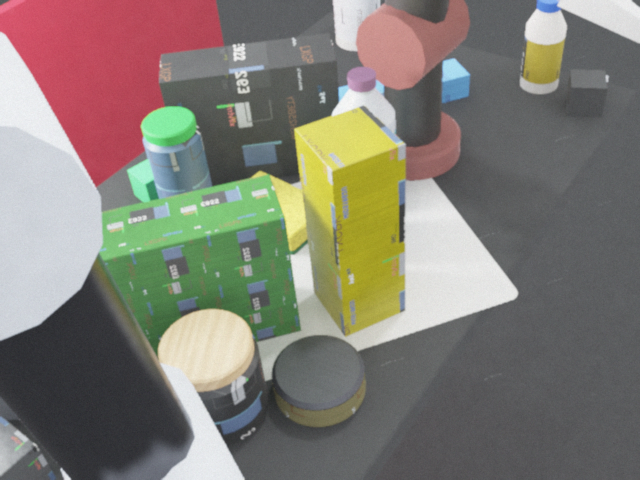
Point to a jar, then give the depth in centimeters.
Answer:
(220, 369), 63.9 centimeters

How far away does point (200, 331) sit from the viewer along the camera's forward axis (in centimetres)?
67.1

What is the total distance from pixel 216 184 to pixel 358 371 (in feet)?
1.200

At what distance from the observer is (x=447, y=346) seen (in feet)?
2.492

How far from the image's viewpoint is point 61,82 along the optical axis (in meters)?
1.223

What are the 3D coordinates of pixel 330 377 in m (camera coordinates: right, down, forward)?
(0.009, 0.123, 0.699)

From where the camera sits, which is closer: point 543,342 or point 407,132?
point 407,132

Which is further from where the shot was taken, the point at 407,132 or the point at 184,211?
the point at 407,132

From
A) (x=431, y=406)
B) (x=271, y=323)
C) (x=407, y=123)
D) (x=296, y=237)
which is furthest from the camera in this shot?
(x=431, y=406)

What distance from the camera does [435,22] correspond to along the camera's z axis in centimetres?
83.0

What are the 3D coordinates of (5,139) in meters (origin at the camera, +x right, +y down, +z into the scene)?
(-0.112, -0.036, 0.279)

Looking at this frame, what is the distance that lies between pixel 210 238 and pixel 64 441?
0.282 meters

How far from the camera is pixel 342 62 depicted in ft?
3.819

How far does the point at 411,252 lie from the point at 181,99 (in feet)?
1.020

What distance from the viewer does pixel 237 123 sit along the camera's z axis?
0.913m

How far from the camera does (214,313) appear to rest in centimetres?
68.5

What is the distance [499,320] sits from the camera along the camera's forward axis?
187.6cm

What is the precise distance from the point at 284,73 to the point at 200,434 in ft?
1.580
